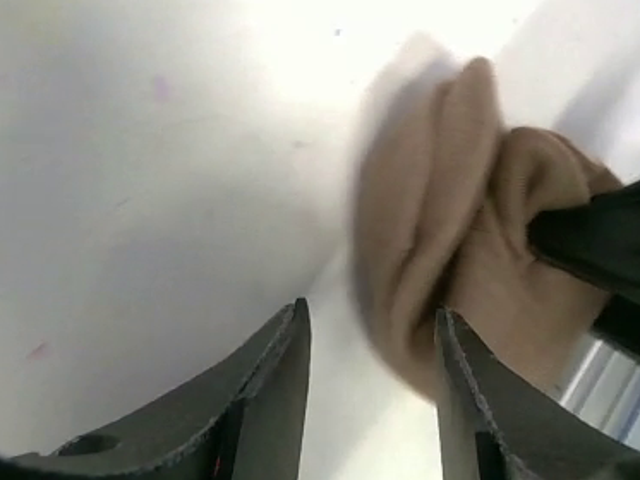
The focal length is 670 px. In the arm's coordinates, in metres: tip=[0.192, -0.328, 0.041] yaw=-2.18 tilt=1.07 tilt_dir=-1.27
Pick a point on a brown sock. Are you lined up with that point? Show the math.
Brown sock: pixel (453, 184)
Going straight down, the gripper lands at: (281, 299)
Error right in the image ~ 0.047 m
Error up in the image ~ 0.029 m
Image right, in the arm's axes = (cos(yaw), sin(yaw)) = (cos(-2.18), sin(-2.18)) = (-0.572, -0.820)
Image up, in the arm's axes = (-sin(yaw), cos(yaw)) = (0.820, -0.572)
Move = error right * image right + error up * image up = 0.047 * (-0.572, -0.820) + 0.029 * (0.820, -0.572) = (-0.003, -0.055) m
New position = tip + move = (0.192, -0.328) + (-0.003, -0.055) = (0.189, -0.383) m
Distance to move = sqrt((-0.003)**2 + (-0.055)**2) = 0.055 m
Lined up (within 0.02 m)? 0.055 >= 0.02, so no
